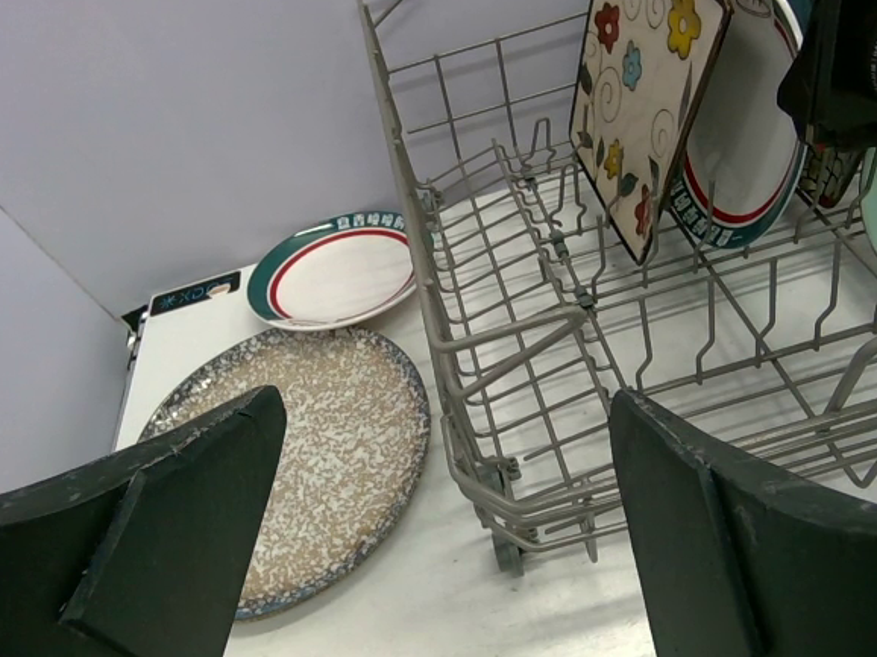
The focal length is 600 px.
Q1. With the camera turning rightward, would whatever is at the centre of the current view leave the shot earlier or later than the cream flowered square plate at 660,17?
A1. earlier

Q2. Does the part of the dish rack at 785,343 fall inside the right half of the frame?
A2. yes

